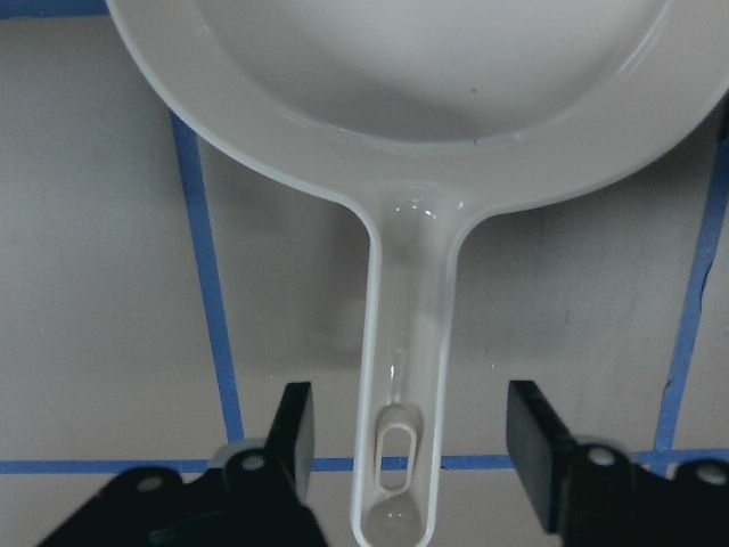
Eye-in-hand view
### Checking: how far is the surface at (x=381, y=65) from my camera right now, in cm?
Around 22 centimetres.

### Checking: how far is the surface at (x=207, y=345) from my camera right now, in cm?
Around 28 centimetres.

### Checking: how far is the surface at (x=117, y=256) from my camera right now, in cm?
Around 26 centimetres.

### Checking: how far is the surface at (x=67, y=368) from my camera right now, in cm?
Around 28 centimetres.

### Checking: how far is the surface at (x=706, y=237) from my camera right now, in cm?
Around 25 centimetres.

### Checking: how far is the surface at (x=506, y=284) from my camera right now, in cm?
Around 26 centimetres.

